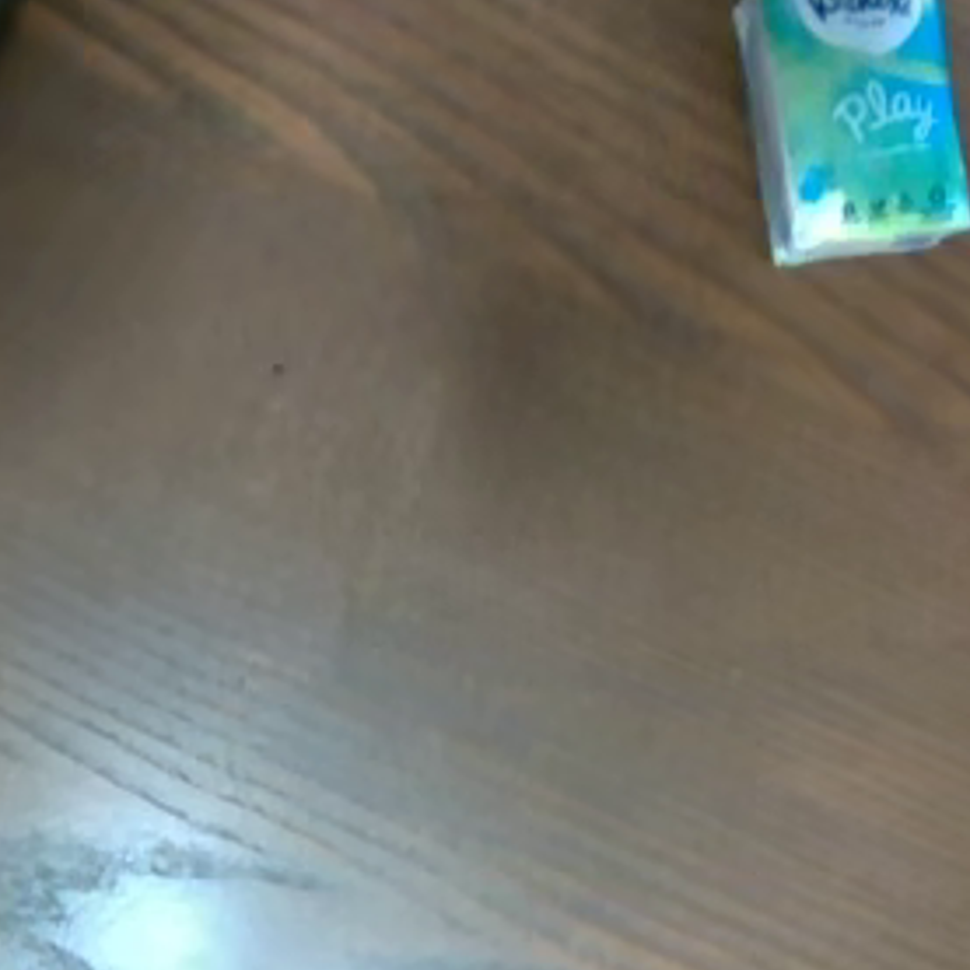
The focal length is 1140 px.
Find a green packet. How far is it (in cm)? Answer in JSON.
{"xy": [863, 169], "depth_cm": 29.8}
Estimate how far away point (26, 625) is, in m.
0.309
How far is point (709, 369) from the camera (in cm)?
32.9
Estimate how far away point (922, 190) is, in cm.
29.8
